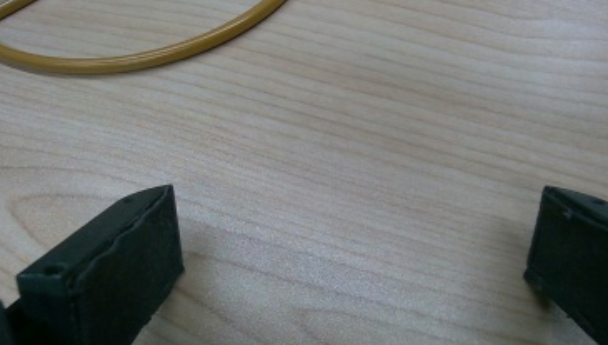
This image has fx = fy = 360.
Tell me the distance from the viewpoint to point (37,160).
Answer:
15.1 centimeters
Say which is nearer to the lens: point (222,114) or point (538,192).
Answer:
point (538,192)
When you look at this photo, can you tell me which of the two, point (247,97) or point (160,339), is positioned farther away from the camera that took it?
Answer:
point (247,97)
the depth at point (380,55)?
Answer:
16.1 centimeters
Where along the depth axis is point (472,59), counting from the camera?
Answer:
15.6 centimeters
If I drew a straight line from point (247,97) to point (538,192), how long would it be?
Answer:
12.0 centimeters
